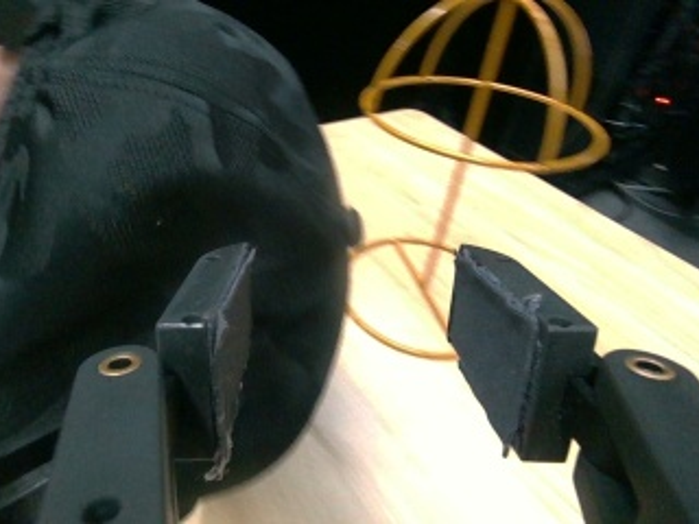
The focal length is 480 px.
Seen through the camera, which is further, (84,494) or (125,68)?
(125,68)

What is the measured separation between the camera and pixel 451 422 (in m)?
0.35

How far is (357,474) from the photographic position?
12.22 inches

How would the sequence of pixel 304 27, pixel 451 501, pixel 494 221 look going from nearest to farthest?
pixel 451 501, pixel 494 221, pixel 304 27

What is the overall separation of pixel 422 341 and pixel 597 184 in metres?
1.79

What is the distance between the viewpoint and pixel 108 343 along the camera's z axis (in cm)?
13.4

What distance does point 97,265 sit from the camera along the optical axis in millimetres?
124

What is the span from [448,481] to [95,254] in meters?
0.28

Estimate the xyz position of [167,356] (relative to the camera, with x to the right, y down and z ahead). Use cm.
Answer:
(-2.7, 1.4, 6.8)

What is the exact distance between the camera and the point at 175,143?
12.8 centimetres

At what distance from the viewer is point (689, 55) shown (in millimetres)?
1759

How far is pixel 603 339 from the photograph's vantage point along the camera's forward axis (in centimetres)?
44.0

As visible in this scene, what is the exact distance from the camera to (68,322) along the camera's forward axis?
0.13m

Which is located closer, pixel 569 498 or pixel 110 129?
pixel 110 129

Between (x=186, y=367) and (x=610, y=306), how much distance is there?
0.49m

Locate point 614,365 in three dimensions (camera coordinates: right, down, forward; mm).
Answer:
(37, 15, 70)

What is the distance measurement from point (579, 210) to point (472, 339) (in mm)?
581

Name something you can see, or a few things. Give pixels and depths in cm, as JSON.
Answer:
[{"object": "cap", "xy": [127, 219], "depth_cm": 12.4}]
